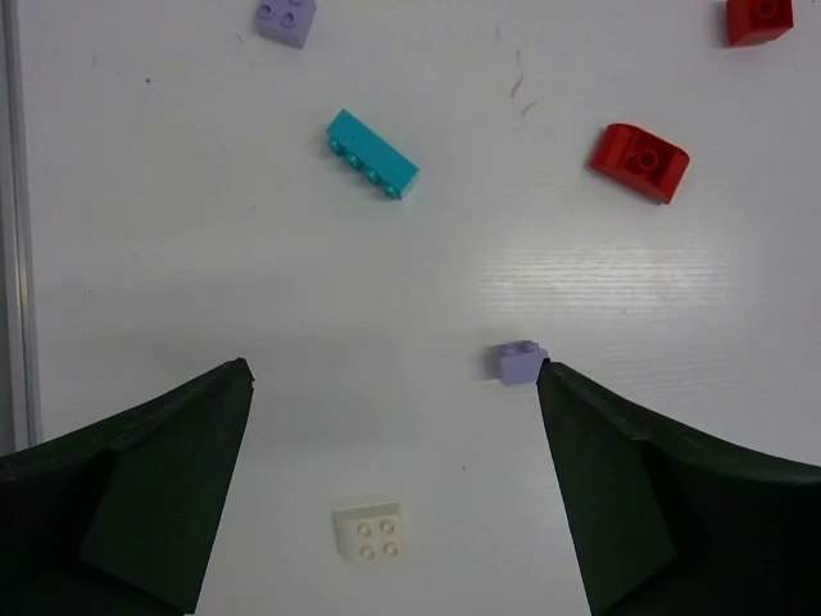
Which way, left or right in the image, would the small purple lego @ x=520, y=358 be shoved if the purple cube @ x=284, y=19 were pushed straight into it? right
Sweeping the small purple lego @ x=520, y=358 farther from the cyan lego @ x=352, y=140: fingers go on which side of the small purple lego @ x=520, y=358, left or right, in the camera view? left
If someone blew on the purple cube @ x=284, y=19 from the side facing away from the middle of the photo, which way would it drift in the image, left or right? right
